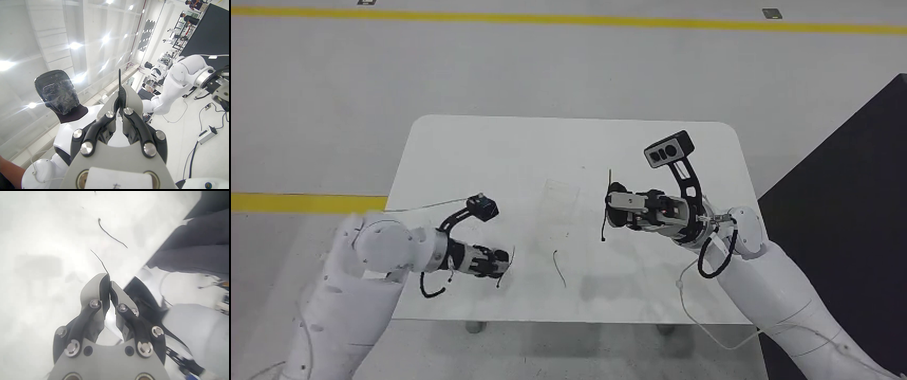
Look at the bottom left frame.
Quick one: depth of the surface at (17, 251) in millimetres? 140mm
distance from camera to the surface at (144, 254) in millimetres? 287mm
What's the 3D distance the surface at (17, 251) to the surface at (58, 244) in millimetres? 64mm
